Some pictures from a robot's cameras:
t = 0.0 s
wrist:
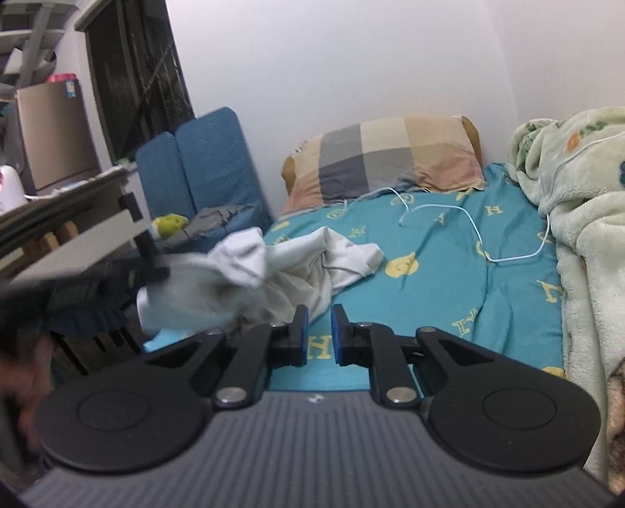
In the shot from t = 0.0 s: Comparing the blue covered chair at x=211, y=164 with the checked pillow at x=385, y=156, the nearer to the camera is the checked pillow.
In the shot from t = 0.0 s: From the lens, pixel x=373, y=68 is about 108.9 centimeters away.
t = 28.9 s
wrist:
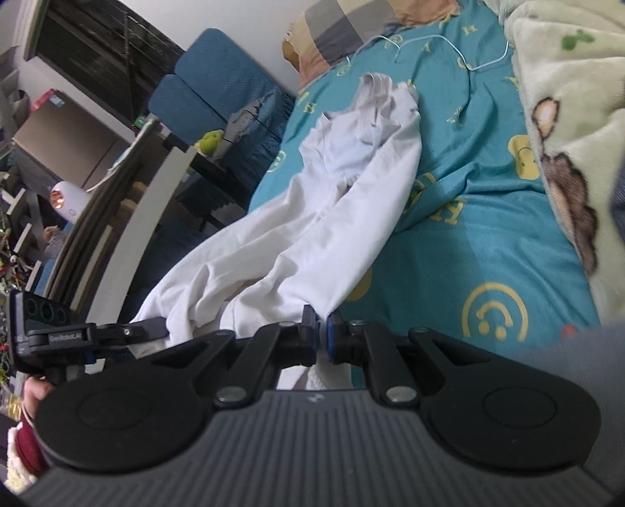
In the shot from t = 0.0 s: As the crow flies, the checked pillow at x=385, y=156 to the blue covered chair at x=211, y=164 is 88.2 centimeters.
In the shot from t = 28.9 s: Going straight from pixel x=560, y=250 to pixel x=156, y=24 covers 189.6 centimeters.
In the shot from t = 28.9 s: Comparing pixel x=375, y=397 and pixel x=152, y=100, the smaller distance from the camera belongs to pixel x=375, y=397.
